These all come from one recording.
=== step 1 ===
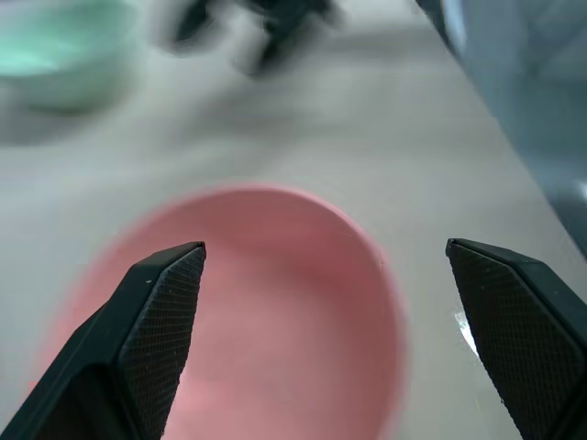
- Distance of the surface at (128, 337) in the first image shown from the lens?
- About 5.9cm
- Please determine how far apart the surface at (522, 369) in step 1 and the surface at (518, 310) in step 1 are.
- About 1.1cm
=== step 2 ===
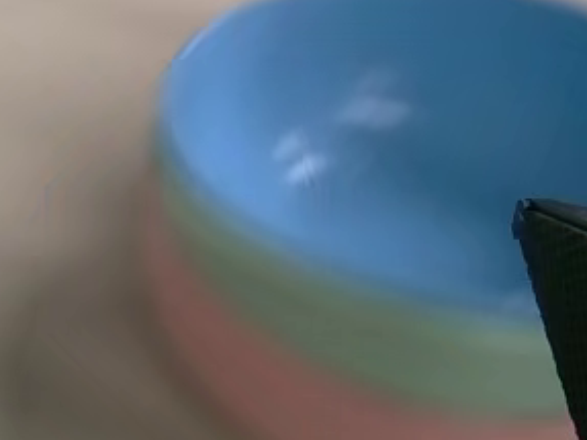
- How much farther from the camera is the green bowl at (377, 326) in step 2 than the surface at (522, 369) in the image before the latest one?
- 7.9cm
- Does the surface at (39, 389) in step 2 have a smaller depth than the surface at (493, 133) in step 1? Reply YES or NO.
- YES
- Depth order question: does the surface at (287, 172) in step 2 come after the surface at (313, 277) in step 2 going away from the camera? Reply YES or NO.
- YES
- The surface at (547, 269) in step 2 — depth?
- About 10.3cm
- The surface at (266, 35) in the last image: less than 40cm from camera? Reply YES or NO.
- YES
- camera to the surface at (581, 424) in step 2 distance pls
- About 9.5cm
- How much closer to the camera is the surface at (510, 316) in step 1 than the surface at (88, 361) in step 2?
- 13.8cm
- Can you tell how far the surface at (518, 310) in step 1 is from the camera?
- About 7.1cm
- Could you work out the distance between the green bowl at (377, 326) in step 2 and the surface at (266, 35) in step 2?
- About 11.2cm
